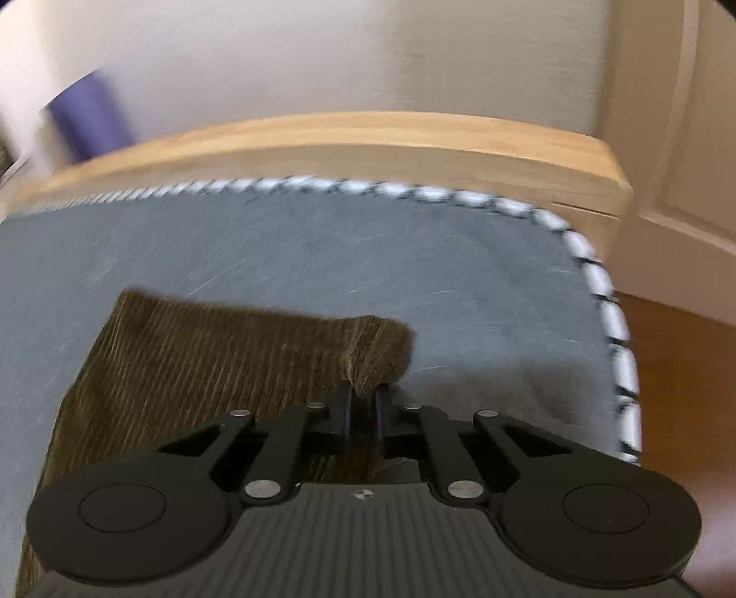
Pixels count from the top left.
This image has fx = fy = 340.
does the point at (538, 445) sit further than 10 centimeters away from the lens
No

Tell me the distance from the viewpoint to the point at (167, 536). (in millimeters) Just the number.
39

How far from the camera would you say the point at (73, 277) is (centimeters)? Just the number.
27.3

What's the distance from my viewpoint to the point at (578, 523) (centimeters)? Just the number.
4.1

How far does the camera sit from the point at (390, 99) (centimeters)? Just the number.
55.6

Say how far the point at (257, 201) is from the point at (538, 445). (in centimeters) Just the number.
26.9

